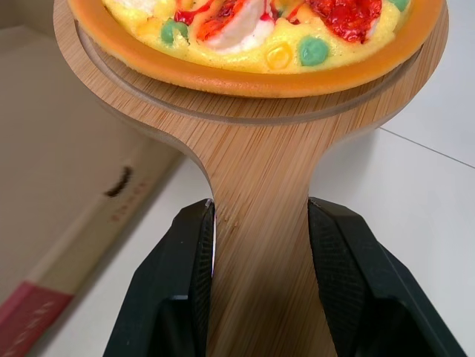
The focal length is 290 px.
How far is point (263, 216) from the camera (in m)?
0.095
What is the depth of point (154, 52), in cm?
10.0
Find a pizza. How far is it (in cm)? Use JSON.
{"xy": [253, 36], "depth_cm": 10.1}
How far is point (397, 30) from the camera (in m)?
0.114
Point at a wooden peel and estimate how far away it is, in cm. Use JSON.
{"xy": [257, 163], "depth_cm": 10.4}
